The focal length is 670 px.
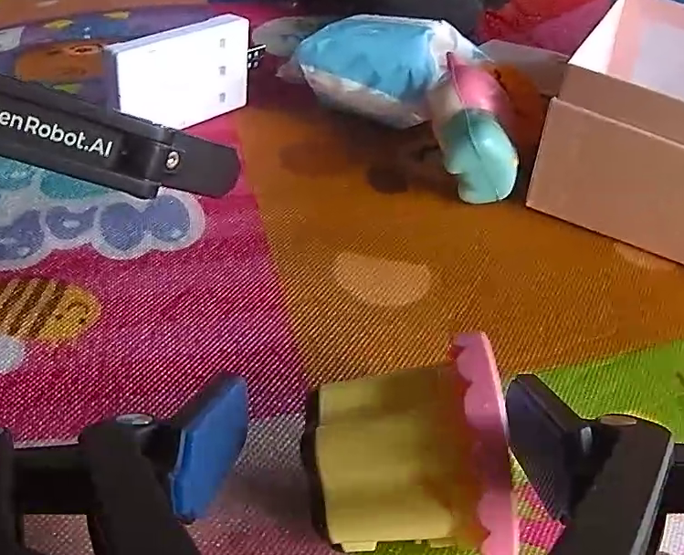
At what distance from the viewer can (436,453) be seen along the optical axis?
125 mm

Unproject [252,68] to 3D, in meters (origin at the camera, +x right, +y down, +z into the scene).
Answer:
(-0.054, -0.124, 0.391)

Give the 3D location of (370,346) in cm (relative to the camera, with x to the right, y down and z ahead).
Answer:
(0.9, 2.2, 21.8)

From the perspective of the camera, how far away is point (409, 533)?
0.420 feet

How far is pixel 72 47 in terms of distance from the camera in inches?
16.18

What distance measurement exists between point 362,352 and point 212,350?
4.7 centimetres

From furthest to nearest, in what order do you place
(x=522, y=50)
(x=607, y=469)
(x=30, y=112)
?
(x=522, y=50) > (x=30, y=112) > (x=607, y=469)

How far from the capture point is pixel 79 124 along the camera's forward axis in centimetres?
15.5

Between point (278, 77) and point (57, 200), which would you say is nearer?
point (57, 200)

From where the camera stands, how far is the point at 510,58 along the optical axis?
41.1 cm

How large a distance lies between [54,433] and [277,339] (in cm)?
7.7

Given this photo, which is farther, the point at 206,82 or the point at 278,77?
the point at 278,77

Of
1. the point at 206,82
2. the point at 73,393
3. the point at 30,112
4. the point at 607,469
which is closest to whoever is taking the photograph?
the point at 607,469

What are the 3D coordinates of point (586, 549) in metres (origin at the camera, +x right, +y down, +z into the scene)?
(0.025, 0.029, 0.065)

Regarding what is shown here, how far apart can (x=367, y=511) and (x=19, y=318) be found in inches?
5.76

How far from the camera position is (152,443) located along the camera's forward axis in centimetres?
9.8

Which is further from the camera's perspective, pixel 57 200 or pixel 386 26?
pixel 386 26

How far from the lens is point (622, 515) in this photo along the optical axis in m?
0.071

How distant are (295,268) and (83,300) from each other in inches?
3.02

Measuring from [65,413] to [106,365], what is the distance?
0.022 m

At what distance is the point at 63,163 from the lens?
15.7cm

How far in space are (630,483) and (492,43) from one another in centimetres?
40.9

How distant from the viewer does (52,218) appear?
0.260m
